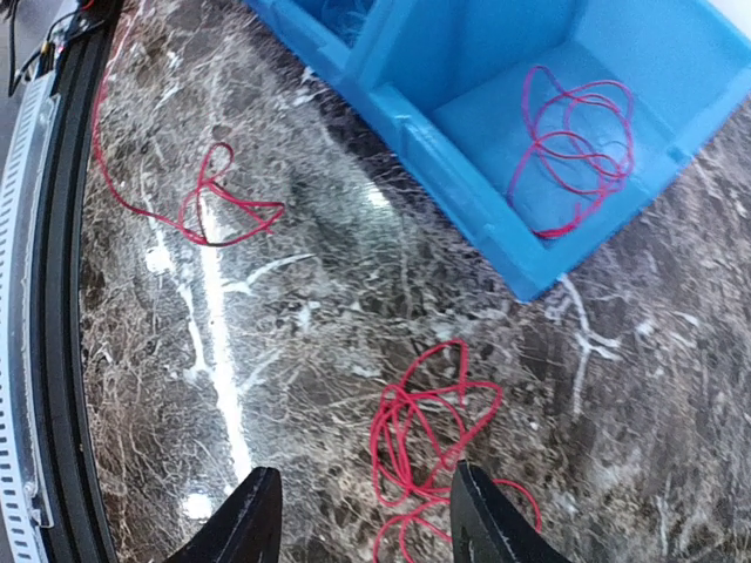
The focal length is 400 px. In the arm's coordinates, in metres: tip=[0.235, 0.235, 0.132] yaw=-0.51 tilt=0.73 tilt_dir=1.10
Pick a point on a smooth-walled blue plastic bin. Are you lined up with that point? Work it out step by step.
Smooth-walled blue plastic bin: pixel (431, 70)
Where the gripper would land if lowered straight down: (374, 439)
Offset right in the picture ≈ 0.038 m
Offset up in the picture ≈ 0.208 m
Picture right, in the arm's axes = (cos(yaw), sin(yaw)) = (cos(-0.51), sin(-0.51)) = (0.873, -0.488)
Picture up, in the arm's axes = (-sin(yaw), cos(yaw)) = (0.488, 0.873)
Move = offset right · picture right + offset up · picture up = 0.038 · (0.873, -0.488) + 0.208 · (0.488, 0.873) = (0.135, 0.163) m
New position = tip + move = (0.235, 0.235) + (0.135, 0.163) = (0.370, 0.398) m
Distance to move = √(0.135² + 0.163²) = 0.212 m
Lined up (within 0.02 m)? 0.212 ≥ 0.02, so no
